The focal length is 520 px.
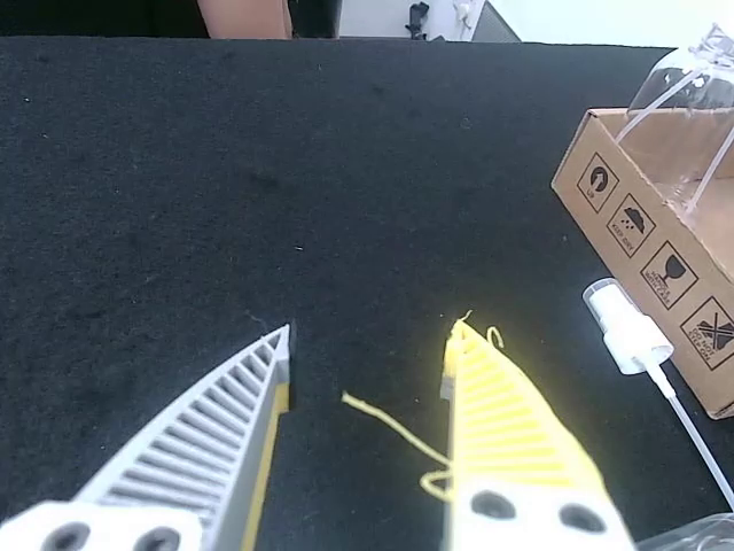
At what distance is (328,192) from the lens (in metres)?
0.305

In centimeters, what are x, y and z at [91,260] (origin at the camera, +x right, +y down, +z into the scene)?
(-12.6, -0.5, 25.2)

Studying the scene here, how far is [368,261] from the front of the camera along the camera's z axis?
0.272 meters

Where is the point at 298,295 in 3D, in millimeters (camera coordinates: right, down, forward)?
(-27, 12, 252)

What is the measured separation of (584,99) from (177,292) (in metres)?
0.343

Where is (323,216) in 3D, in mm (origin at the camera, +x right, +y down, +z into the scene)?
(-17, -30, 291)

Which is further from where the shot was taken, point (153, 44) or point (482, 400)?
point (153, 44)

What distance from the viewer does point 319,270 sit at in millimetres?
264

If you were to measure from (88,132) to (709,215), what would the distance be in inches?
15.10

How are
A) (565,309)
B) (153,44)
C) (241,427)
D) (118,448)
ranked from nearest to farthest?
(241,427), (118,448), (565,309), (153,44)

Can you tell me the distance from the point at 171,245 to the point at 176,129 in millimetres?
100

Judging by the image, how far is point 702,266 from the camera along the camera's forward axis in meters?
0.235

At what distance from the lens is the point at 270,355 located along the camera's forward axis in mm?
122

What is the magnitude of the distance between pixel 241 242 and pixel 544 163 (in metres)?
0.209

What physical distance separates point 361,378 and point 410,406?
0.024 meters

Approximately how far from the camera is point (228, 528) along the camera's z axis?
0.081 m

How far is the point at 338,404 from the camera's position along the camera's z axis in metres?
0.217

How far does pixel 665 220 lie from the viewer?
0.825 ft

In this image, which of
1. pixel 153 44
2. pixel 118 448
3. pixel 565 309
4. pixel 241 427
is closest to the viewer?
pixel 241 427

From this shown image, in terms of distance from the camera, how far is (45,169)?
29.1 centimetres

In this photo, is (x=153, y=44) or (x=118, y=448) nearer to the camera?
(x=118, y=448)

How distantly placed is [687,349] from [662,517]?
8.2cm

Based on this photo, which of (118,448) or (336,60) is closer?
(118,448)
